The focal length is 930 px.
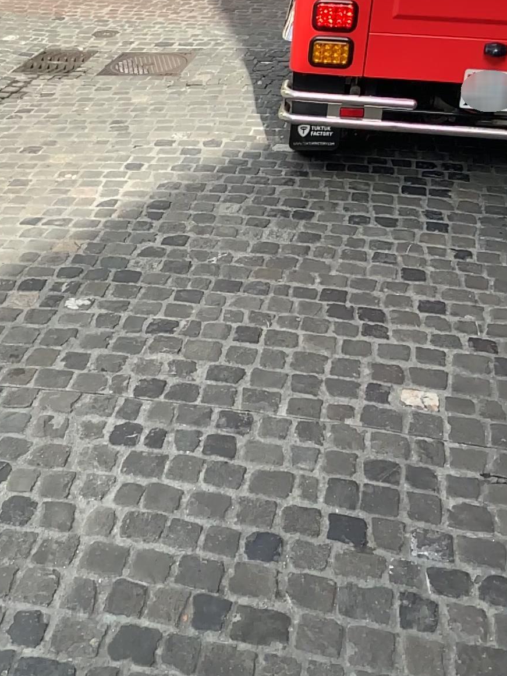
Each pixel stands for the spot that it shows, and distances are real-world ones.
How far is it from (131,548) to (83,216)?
1.77 m

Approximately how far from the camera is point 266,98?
449cm

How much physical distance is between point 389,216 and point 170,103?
1.58 meters

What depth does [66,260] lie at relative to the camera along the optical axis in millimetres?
3160

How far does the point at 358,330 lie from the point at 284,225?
746mm

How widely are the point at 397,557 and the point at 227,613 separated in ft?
1.30

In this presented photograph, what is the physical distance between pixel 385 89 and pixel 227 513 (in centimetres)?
198

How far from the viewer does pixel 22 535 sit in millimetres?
2030

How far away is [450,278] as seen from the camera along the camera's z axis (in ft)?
10.2

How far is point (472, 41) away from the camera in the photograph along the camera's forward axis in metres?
3.35

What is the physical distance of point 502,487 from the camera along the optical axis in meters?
2.23

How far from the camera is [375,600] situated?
191 centimetres

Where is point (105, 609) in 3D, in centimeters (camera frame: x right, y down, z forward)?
(-29, 54, 186)

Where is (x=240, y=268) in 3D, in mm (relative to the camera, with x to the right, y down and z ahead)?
(-43, -231, 3112)

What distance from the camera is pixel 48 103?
15.5 ft

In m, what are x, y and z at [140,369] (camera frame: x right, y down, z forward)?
(-0.32, 0.09, 2.58)

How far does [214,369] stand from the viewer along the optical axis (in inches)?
102
